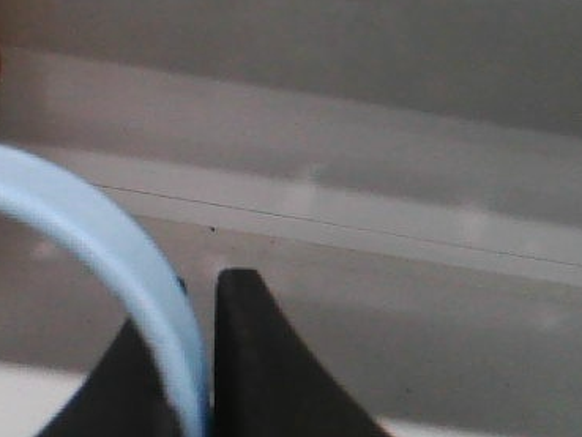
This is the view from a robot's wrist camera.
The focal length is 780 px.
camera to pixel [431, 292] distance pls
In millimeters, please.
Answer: Around 632 mm
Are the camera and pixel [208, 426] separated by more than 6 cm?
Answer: Yes
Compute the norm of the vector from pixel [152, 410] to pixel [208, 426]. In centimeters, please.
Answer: Around 1.8 cm
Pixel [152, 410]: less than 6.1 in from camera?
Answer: Yes
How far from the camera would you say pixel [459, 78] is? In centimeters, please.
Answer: Around 59.2 cm
